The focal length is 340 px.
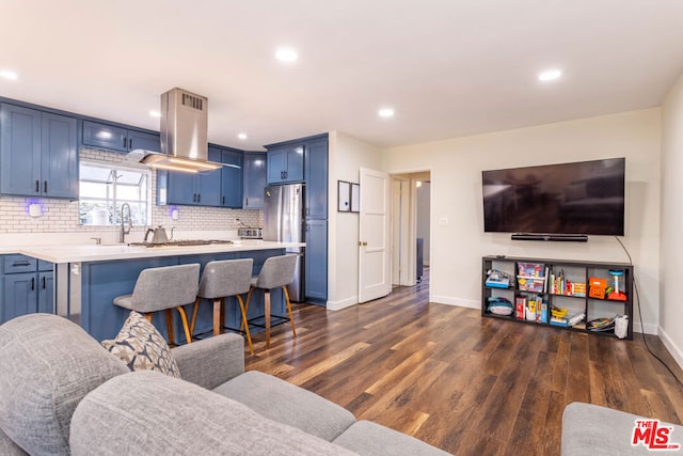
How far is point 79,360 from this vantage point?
0.78 meters

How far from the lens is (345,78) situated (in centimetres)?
298

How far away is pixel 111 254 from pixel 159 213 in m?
3.04

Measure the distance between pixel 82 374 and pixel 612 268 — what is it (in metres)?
4.44

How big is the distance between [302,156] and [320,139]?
0.41 meters

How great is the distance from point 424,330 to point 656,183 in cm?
294

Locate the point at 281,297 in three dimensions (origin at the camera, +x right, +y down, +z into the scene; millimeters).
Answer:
(-703, 809, 3961)

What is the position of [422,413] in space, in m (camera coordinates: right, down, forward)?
(0.50, 1.15, 2.11)

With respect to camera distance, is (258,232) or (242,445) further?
(258,232)

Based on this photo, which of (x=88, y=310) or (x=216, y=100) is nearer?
(x=88, y=310)

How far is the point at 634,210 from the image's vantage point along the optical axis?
12.2 feet

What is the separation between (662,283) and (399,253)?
369 centimetres

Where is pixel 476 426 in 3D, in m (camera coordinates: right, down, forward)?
(0.79, 1.16, 1.98)

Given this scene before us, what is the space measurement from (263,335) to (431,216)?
300cm

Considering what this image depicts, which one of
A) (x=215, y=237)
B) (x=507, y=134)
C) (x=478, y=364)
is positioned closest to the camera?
(x=478, y=364)

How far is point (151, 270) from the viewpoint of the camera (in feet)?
7.71

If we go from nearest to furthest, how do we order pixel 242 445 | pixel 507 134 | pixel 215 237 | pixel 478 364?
pixel 242 445, pixel 478 364, pixel 507 134, pixel 215 237

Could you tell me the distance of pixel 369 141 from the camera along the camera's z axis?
204 inches

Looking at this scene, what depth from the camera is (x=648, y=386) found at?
8.10 ft

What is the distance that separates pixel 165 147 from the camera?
3.26m

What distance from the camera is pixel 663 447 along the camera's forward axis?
1.08 m

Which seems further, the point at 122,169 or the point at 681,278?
the point at 122,169

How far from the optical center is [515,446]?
1792 mm
